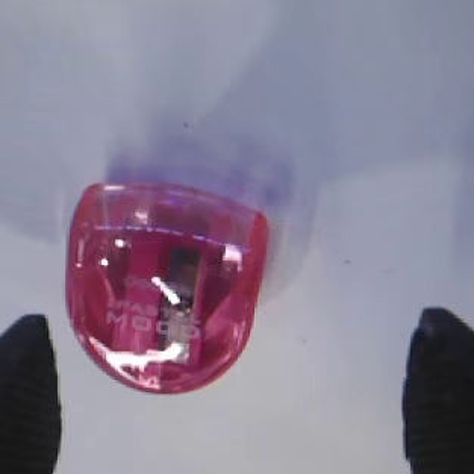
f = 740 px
### To grasp the pink translucent pencil sharpener, what opening width is needed (millimeters)? Answer in a sentence.
The pink translucent pencil sharpener is roughly 36 mm across.

### Please report the distance between the lens and the pink translucent pencil sharpener. Report lengths in millimeters. Answer in a sentence.
The photo places the pink translucent pencil sharpener at a depth of 138 mm.

